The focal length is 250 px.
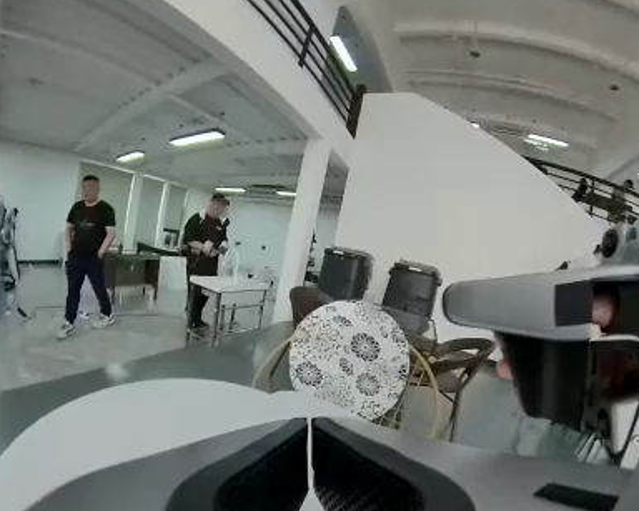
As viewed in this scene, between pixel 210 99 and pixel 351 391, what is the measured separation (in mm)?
3426

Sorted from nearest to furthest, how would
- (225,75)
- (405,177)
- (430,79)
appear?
1. (225,75)
2. (405,177)
3. (430,79)

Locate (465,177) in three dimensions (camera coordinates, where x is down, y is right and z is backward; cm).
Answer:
(-112.3, 199.2, -321.9)

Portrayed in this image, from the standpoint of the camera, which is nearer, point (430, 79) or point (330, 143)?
point (330, 143)

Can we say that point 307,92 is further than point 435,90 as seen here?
No

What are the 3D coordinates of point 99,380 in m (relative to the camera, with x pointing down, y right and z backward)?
(0.660, -1.249, -1.004)

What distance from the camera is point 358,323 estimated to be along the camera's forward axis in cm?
77.8

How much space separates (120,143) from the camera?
13.295 ft

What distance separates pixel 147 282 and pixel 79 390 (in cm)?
293.6

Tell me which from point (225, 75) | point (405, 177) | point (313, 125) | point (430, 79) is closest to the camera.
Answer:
point (225, 75)

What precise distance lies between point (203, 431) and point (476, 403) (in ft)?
9.021

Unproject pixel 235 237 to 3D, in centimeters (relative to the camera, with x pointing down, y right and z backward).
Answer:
(-53.8, -228.6, -668.7)

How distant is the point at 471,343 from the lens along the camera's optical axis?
1422 millimetres

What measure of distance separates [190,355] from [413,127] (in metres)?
4.005

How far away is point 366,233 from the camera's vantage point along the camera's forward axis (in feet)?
11.771

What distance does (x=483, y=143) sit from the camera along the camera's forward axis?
3.162 meters

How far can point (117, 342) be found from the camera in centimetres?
196.6

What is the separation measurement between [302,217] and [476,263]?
237.0 cm

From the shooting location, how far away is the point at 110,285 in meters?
2.905

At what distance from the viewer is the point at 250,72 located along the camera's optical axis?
185.4cm

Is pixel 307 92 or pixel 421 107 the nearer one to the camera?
pixel 307 92

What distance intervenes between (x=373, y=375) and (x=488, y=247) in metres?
3.203

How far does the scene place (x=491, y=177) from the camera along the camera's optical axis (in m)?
3.105
